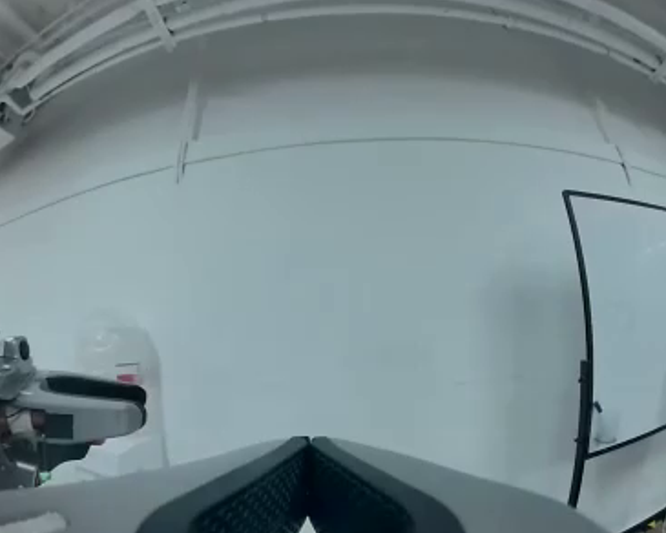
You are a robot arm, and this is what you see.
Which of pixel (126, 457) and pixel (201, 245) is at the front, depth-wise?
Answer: pixel (126, 457)
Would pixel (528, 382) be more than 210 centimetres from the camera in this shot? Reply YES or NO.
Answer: NO
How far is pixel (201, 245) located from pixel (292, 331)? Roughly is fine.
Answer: approximately 57 centimetres
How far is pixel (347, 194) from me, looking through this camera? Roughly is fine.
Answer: approximately 117 centimetres
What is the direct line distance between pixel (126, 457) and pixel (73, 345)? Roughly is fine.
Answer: approximately 80 centimetres
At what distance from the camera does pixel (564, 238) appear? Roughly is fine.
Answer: approximately 105 centimetres
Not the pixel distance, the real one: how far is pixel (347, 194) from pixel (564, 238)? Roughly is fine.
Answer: approximately 99 centimetres
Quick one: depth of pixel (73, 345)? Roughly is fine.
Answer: approximately 109 centimetres
